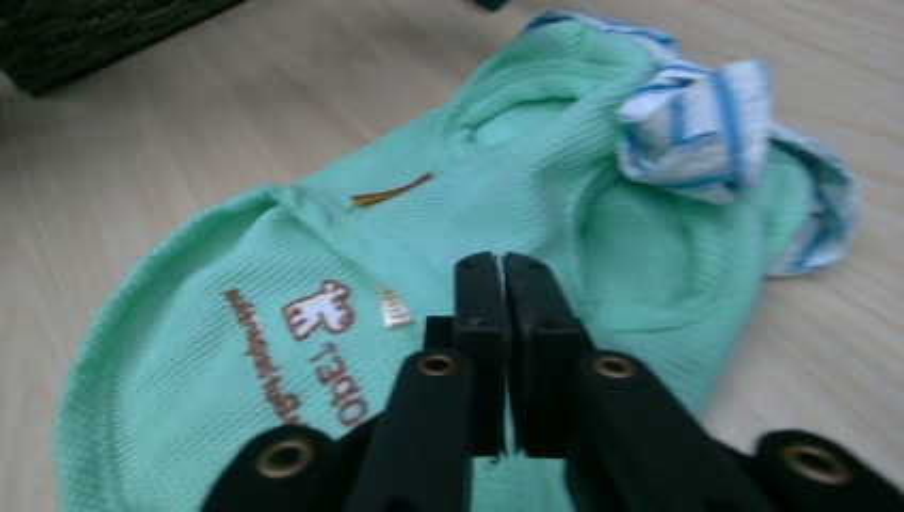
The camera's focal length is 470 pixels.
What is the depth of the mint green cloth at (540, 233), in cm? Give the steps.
Physical size ≈ 24.1 cm
Edges: (94, 321), (810, 181)
Apparent size = √((810 − 94)² + (321 − 181)²) = 730 px
Depth = focal length × physical size / apparent size = 470 × 24.1 / 730 = 15.5 cm
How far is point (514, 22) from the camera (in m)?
0.238
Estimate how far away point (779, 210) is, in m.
0.144
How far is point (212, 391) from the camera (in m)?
0.148
